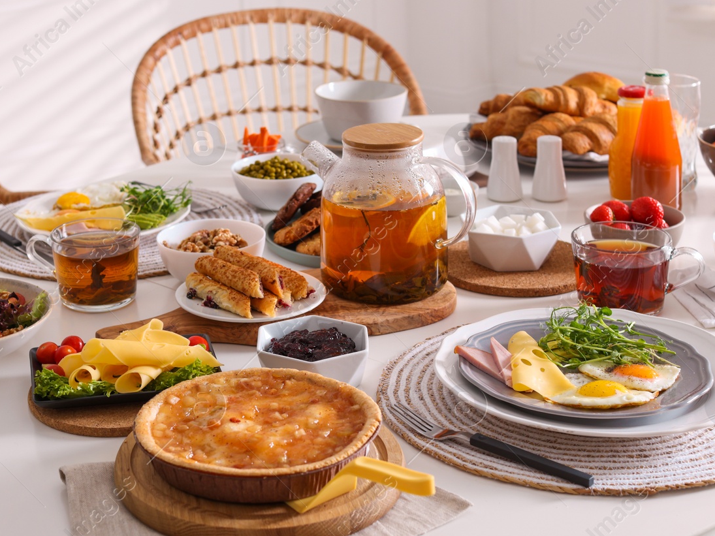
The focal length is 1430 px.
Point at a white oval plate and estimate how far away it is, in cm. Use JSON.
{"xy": [700, 417], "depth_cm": 125.7}
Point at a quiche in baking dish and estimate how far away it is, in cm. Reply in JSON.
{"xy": [256, 422], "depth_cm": 122.1}
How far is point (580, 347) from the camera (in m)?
1.337
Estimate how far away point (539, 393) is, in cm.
128.7
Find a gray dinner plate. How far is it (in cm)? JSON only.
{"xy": [619, 417], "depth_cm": 124.6}
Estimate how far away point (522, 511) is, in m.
1.187
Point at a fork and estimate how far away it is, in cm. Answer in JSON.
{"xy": [492, 448], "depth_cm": 125.6}
